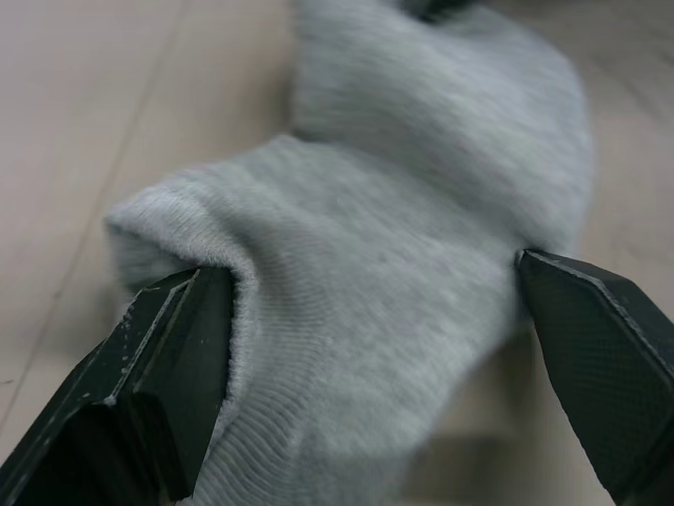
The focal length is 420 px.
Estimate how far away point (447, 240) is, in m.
0.096
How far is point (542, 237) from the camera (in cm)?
9.8
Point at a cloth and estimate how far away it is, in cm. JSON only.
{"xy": [434, 157], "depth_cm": 9.7}
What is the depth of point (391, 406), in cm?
8.1
